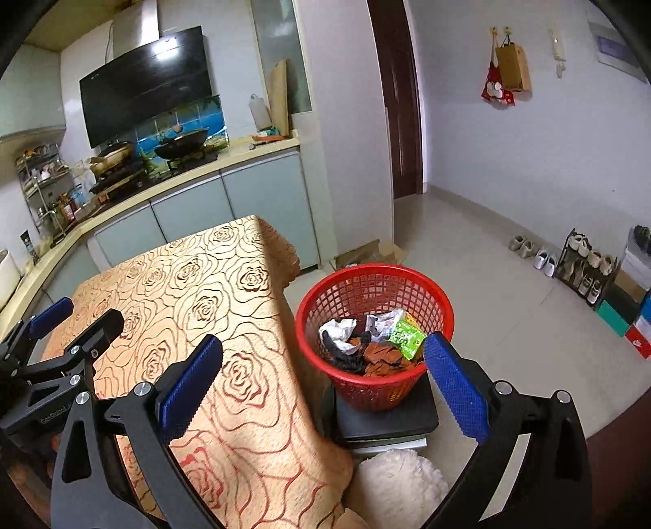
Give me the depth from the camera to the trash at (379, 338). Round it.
Approx. 0.37m.
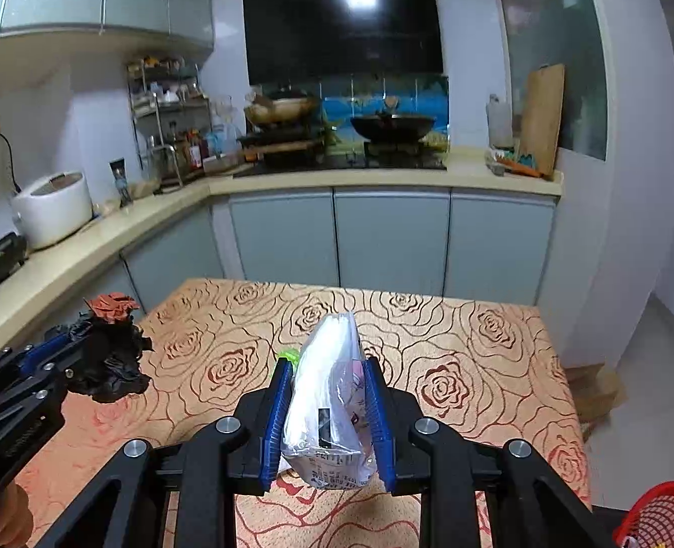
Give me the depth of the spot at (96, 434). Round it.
Approx. 0.25m.
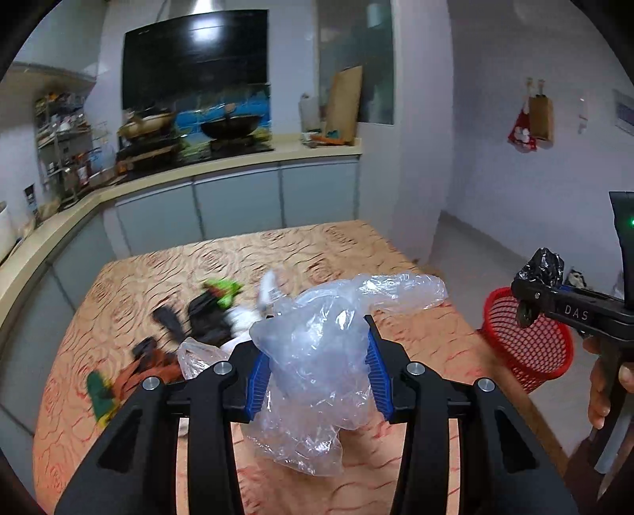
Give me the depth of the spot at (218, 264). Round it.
Approx. 0.42m.
